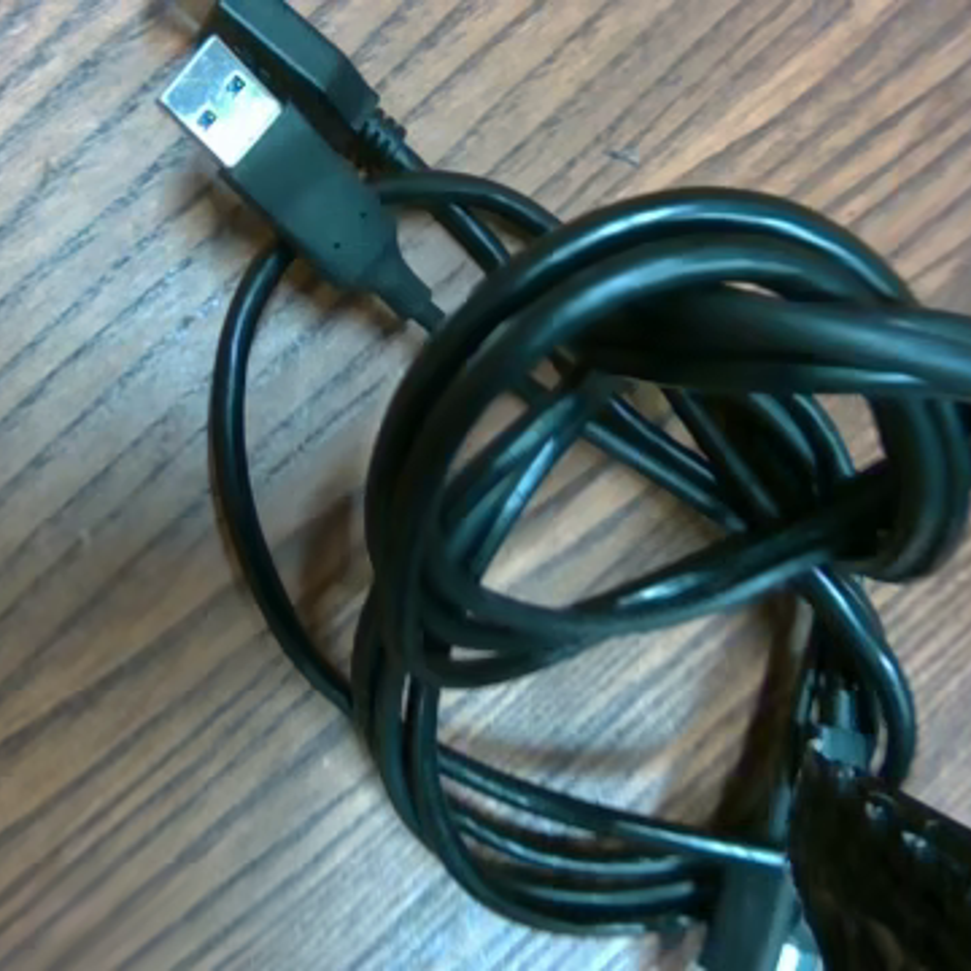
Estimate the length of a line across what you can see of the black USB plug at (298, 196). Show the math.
True span ≈ 1.4 cm
Endpoints: (271, 223), (339, 157)
Span in pixels = √((339 - 271)² + (223 - 157)²) = 95 px
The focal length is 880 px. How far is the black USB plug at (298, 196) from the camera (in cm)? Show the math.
Distance from the camera = focal length · true span / span in pixels = 880 · 1.4 / 95 = 13.0 cm
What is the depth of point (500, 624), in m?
0.120
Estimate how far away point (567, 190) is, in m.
0.162
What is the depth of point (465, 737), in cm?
15.7
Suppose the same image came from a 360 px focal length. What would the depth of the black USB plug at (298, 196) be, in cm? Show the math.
Distance from the camera = focal length · true span / span in pixels = 360 · 1.4 / 95 = 5.3 cm
